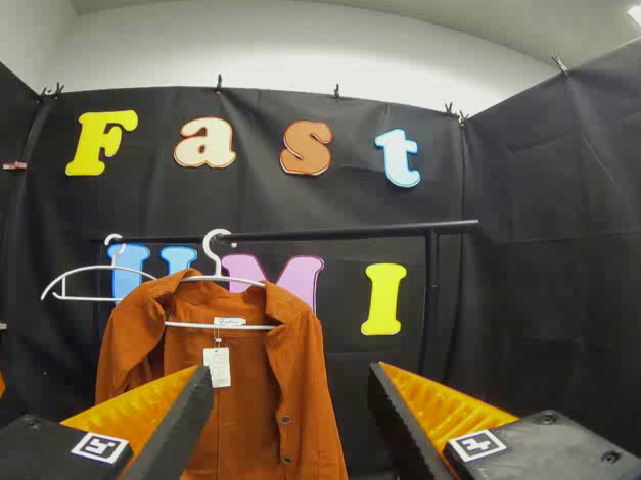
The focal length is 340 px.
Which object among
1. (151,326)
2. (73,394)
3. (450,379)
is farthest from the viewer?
(450,379)

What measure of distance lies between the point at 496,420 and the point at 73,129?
57.49 inches

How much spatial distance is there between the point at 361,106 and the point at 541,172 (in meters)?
0.831

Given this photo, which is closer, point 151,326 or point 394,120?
point 151,326

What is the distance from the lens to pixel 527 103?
1118 millimetres

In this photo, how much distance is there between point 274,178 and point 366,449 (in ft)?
4.352

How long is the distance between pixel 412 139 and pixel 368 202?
42.8 centimetres

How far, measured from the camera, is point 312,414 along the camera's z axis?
563mm

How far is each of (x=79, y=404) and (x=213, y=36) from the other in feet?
7.616

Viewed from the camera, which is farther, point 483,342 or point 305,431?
point 483,342

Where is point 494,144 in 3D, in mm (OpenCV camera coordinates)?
(799, -472, 1277)

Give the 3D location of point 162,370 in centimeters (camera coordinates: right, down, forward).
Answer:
(-28.5, 28.0, 51.0)

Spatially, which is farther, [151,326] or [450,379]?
[450,379]

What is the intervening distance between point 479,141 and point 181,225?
1366 mm

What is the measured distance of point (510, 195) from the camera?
1.150m

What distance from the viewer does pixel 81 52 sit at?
4.099ft

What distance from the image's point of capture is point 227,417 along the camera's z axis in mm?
543

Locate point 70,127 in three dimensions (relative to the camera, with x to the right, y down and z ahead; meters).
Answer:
(-0.988, -0.501, 0.944)

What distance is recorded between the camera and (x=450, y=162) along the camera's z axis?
4.530ft

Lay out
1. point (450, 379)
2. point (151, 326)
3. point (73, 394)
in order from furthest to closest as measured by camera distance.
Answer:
point (450, 379)
point (73, 394)
point (151, 326)

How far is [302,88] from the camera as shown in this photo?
1.308 m

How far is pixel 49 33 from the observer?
1088 mm

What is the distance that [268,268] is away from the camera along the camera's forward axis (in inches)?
42.74
